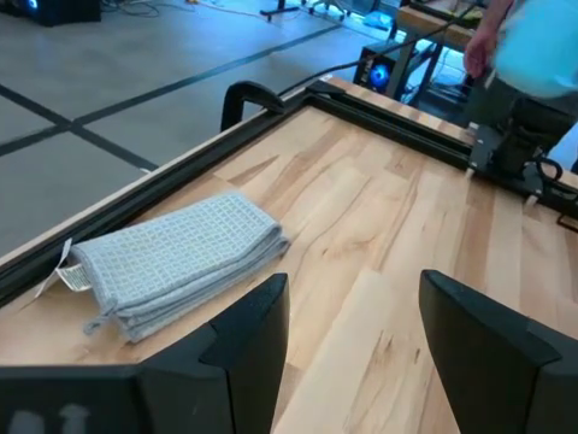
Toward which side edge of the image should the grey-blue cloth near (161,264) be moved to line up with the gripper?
Right
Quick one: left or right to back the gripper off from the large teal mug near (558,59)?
Left
